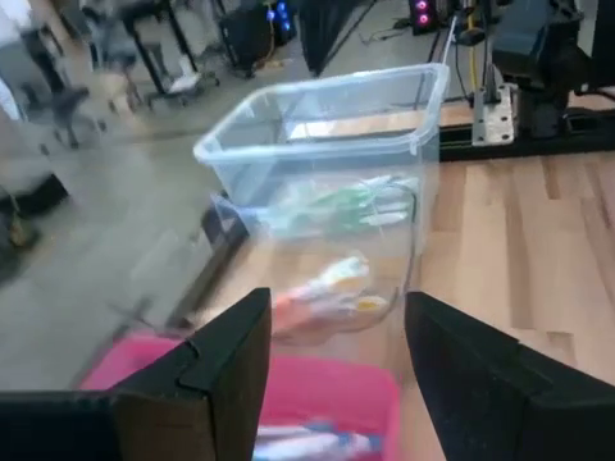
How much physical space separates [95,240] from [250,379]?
2671 millimetres

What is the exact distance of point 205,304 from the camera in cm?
46.7

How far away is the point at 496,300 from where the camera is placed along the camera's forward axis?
14.77 inches

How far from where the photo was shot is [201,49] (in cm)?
434.2

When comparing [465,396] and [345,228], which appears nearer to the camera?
[465,396]

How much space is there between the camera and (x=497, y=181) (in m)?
0.509

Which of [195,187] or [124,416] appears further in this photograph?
[195,187]

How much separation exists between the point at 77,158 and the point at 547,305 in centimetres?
403.6

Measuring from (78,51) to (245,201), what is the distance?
482.6 centimetres

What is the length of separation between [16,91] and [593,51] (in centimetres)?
444.1

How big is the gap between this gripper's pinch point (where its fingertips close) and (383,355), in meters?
0.272

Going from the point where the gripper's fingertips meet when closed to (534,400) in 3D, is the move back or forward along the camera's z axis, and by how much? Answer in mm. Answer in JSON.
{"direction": "back", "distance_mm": 52}

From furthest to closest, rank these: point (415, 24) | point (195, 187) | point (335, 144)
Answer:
point (415, 24) > point (195, 187) > point (335, 144)

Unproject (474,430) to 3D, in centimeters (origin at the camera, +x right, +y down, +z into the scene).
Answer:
(2.9, 3.5, 7.3)

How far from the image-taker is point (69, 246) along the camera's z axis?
2.451 metres

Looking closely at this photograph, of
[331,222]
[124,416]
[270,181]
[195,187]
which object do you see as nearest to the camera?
[124,416]

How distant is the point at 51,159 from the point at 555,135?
13.914ft

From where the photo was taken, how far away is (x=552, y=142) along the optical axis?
51.2 centimetres

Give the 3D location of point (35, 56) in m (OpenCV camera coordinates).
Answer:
(-2.448, -1.559, 3.661)

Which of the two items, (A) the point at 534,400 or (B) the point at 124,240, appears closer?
(A) the point at 534,400

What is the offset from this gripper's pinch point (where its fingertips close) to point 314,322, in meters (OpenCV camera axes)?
(-0.002, 0.068, 0.289)

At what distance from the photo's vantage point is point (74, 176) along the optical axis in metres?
3.325

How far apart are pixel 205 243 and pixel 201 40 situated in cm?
440.0

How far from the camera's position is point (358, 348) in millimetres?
373

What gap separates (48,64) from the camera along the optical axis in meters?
3.752

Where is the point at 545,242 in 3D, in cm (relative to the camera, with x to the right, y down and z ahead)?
(23.6, 1.2, 41.3)

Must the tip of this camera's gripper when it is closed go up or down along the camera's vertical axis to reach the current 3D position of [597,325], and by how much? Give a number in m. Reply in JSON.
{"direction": "down", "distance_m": 0.056}
